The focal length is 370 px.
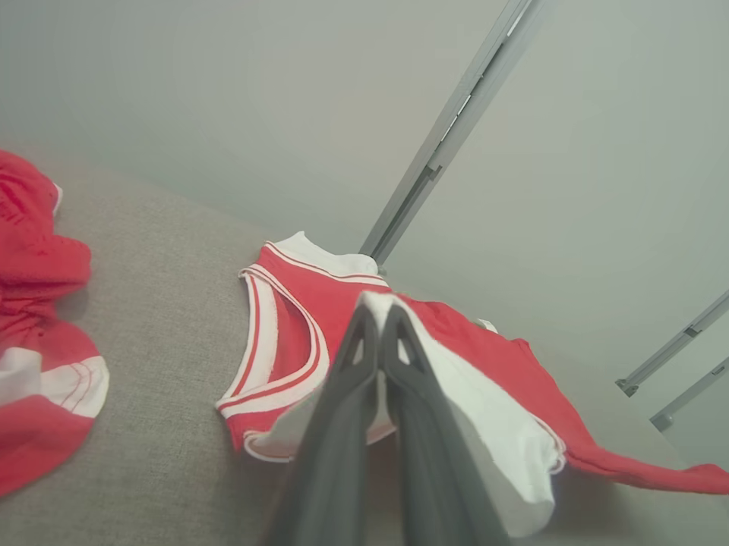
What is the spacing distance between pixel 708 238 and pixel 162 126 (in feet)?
4.142

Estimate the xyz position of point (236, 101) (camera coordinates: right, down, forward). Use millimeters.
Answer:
(-220, -297, 666)

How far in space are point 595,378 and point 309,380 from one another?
1.909ft

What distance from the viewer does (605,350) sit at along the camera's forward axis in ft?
3.488

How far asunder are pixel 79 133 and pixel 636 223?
1169 millimetres

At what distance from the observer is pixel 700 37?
659 mm

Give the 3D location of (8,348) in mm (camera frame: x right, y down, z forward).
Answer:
(-171, 36, 180)

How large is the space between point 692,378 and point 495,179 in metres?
0.897

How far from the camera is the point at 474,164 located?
76.7 centimetres

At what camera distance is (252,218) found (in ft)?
2.546

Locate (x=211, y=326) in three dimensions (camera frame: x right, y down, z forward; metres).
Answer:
(-0.111, 0.039, 0.277)

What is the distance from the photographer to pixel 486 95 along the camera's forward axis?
0.704m

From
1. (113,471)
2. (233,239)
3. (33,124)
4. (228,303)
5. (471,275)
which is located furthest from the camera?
(471,275)

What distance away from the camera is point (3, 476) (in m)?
0.152

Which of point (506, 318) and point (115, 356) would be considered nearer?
point (115, 356)

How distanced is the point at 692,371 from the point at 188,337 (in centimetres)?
136.5

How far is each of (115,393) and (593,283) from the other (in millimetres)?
1038

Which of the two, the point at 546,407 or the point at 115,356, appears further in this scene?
the point at 546,407

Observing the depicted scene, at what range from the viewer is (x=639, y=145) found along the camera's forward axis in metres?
0.760

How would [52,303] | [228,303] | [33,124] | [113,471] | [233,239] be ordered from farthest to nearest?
[33,124]
[233,239]
[228,303]
[52,303]
[113,471]

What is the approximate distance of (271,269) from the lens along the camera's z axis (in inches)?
14.44

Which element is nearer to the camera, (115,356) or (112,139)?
(115,356)

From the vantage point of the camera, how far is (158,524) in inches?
6.64
